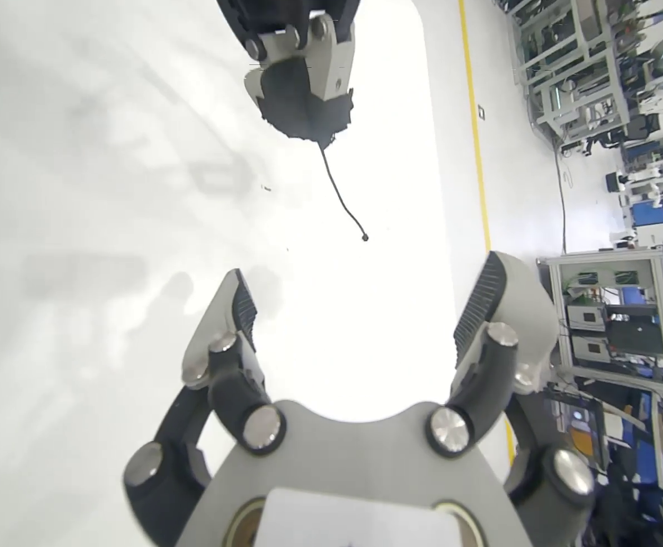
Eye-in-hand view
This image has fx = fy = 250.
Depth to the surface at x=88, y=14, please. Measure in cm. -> Around 22.4 cm.
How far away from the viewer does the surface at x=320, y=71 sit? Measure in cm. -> Close to 11.3 cm.
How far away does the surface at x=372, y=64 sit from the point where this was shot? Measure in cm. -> 40.4 cm, roughly.
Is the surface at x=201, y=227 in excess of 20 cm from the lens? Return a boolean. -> true
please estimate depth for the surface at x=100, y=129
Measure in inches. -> Estimated at 9.1 in.
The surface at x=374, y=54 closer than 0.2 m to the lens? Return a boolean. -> false
